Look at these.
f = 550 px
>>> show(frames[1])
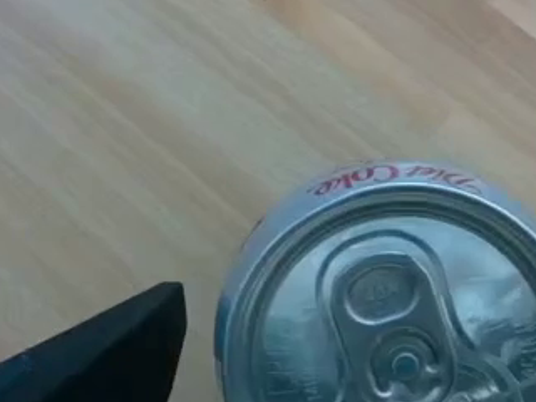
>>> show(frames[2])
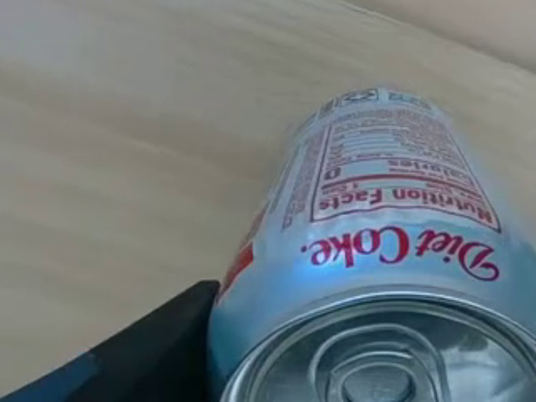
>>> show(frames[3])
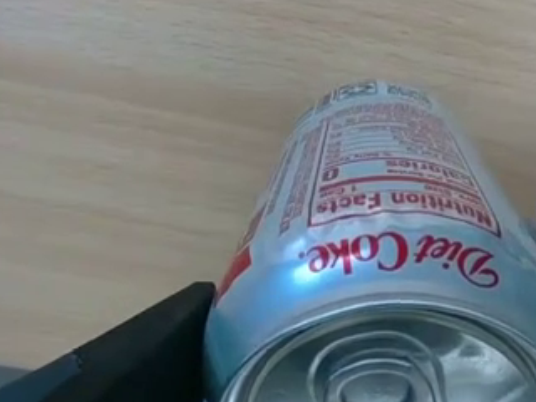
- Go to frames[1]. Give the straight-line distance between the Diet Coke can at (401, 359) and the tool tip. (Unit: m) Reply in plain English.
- Around 0.017 metres to the Diet Coke can at (401, 359).
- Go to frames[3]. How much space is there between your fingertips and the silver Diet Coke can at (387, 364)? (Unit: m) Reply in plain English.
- It's 0.030 metres.
